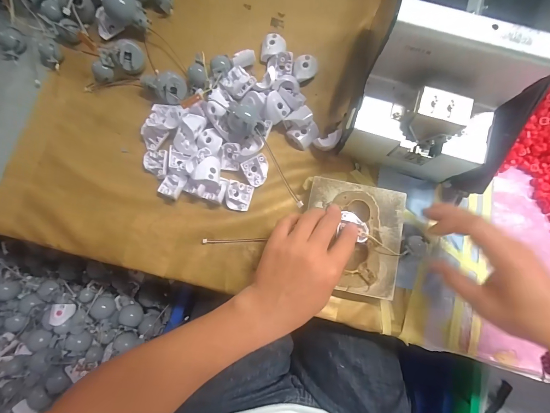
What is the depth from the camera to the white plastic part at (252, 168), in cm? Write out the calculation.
Edges: (249, 158), (262, 184)
Physical size across the view ≈ 3.4 cm
Apparent size = sqrt((262 - 249)^2 + (184 - 158)^2) = 29 px
Focal length ≈ 280 px
Distance = focal length * physical size / apparent size = 280 * 3.4 / 29 = 32.8 cm
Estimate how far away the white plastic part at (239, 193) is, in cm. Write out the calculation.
Edges: (241, 182), (234, 210)
Physical size across the view ≈ 3.3 cm
Apparent size = sqrt((241 - 234)^2 + (210 - 182)^2) = 29 px
Distance = focal length * physical size / apparent size = 280 * 3.3 / 29 = 31.9 cm
